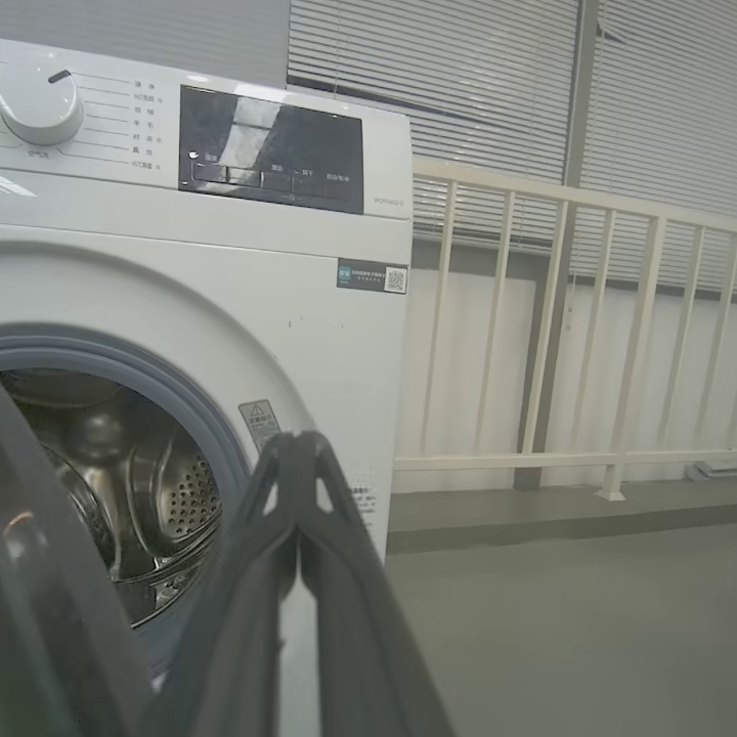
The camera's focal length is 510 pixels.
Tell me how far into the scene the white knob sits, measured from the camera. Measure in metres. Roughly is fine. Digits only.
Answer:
0.32
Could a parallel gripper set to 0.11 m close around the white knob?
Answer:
yes
